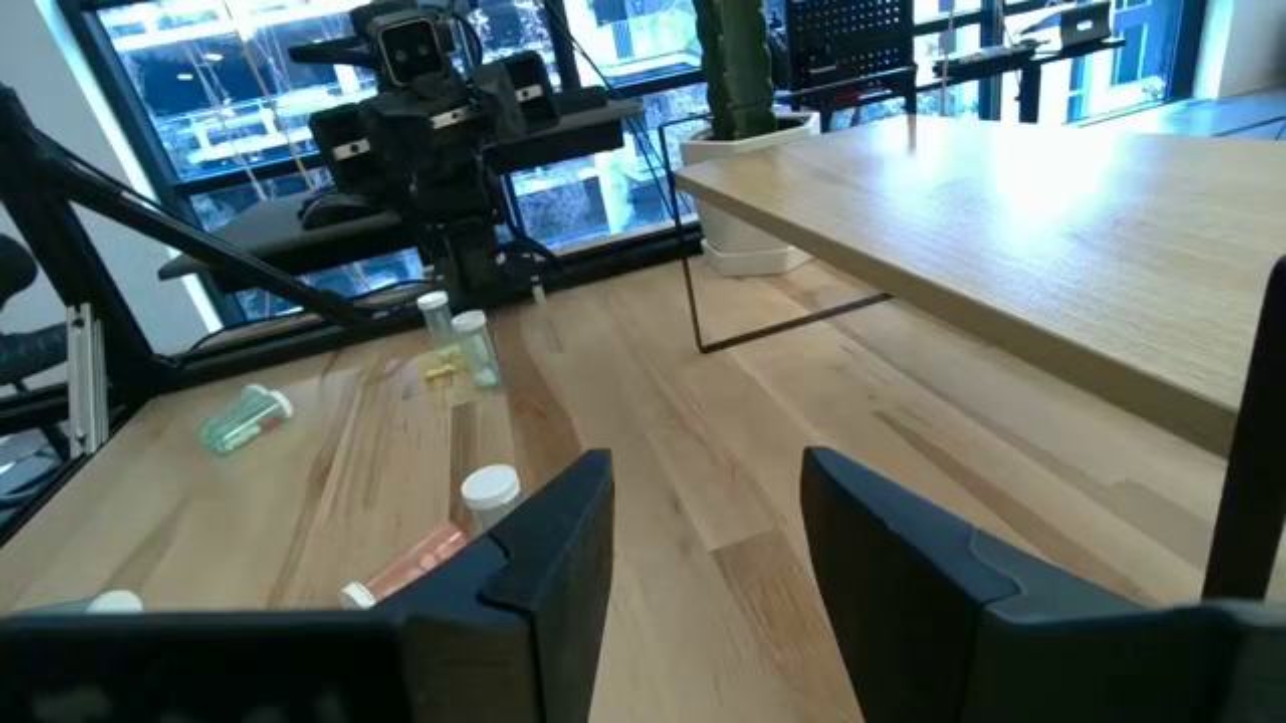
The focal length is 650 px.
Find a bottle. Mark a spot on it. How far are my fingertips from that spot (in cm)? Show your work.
Where the fingertips would meet: pixel (719, 474), depth ≈ 10.9 cm
Bottle: pixel (471, 322), depth ≈ 52.8 cm
Ahead = object depth - fingertip depth = 52.8 - 10.9 = 41.9 cm
Right of the fingertips ≈ -16.0 cm
Down from the fingertips ≈ -5.2 cm
Straight-line distance = √(ahead² + right² + down²) = √(41.9² + (-16.0)² + (-5.2)²) = 45.2 cm
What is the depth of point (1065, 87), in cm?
352.3
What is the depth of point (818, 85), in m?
2.258
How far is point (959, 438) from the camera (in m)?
0.370
